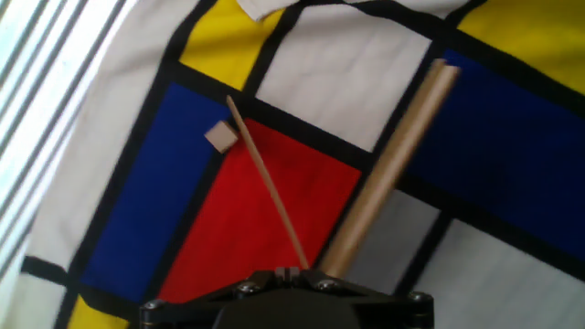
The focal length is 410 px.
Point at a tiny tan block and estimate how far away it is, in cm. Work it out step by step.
Position in the image: (222, 136)
Edges: (213, 127), (231, 145)
Span in the image = √((231 − 213)² + (145 − 127)²) = 25 px
Actual span ≈ 3.1 cm
Distance from the camera = focal length × actual span ÷ span in the image = 410 × 3.1 ÷ 25 = 50.8 cm
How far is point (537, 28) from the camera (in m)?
0.509
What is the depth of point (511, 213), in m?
0.548
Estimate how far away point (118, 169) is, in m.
0.535
